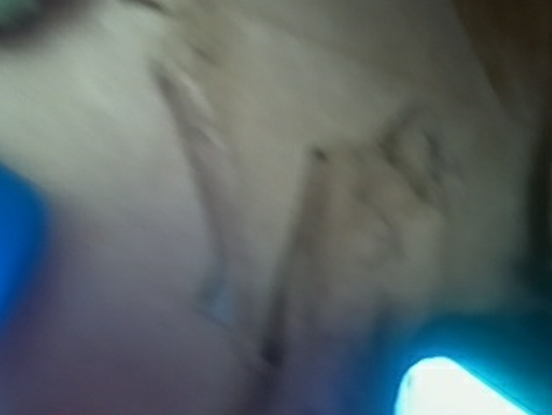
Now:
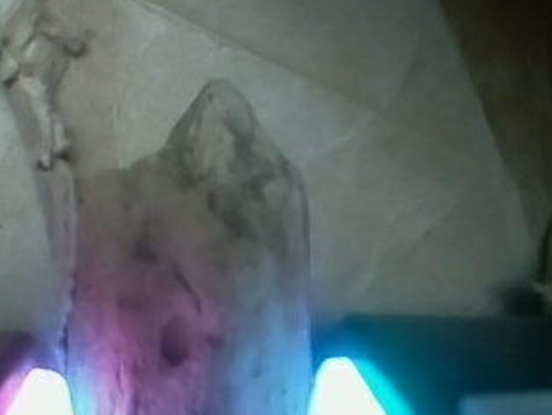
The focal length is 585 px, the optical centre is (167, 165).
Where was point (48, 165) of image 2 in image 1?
[196, 131]
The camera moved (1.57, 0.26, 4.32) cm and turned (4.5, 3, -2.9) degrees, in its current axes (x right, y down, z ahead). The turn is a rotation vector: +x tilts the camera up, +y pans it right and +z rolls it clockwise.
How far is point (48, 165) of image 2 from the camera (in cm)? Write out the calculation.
Same point in image 1: (196, 131)
Lens distortion: small
With the camera's turn undone = (196, 131) rotated by (-4.5, -3, 2.9) degrees = (166, 178)
Parallax in x = 166 − 48 = 118 px
Pixels from centre = 166 − 167 = -1 px
Depth = (focal length × move right − pixels from centre × move ahead) ÷ parallax = (585 × 1.57 − (-1) × 4.32) ÷ 118 = (918.45 − (-4.32)) ÷ 118 = 922.77 ÷ 118 = 7.8 cm
